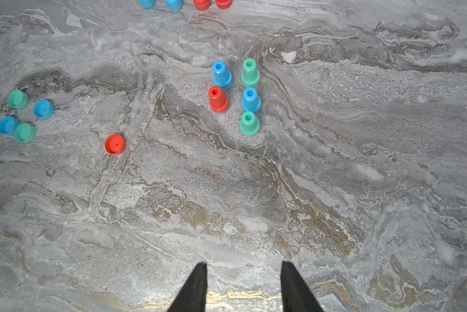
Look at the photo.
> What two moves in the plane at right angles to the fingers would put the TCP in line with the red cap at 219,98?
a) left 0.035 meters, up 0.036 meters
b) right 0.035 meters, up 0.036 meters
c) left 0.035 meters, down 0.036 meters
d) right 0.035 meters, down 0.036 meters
a
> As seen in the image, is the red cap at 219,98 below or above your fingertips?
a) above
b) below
a
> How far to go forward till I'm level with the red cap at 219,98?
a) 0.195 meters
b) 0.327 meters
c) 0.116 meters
a
